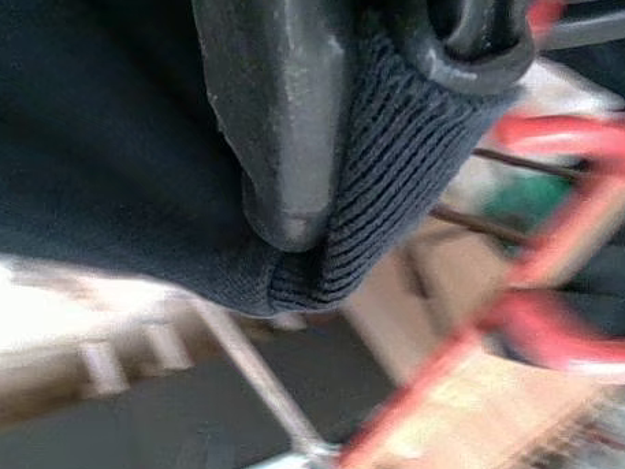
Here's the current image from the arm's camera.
does the camera sit more than 16 centimeters from the point at <10, 164>
Answer yes or no.
Answer: no
Range to the point at <19, 215>?
Answer: 8.5 centimeters
What is the distance between the camera and the point at <296, 79>?
Answer: 6.3 centimeters
